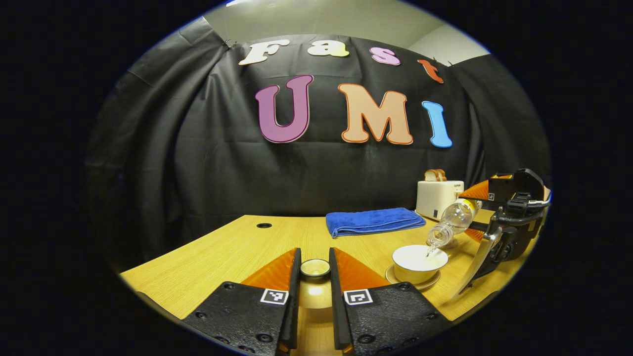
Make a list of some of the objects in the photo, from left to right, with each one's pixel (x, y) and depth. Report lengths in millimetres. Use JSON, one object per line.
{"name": "purple letter U", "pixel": [271, 130], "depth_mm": 591}
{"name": "blue towel", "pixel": [338, 224], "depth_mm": 449}
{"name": "orange letter M", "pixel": [361, 105], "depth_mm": 562}
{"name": "white toaster", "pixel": [433, 198], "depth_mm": 457}
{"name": "blue letter I", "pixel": [440, 138], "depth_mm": 566}

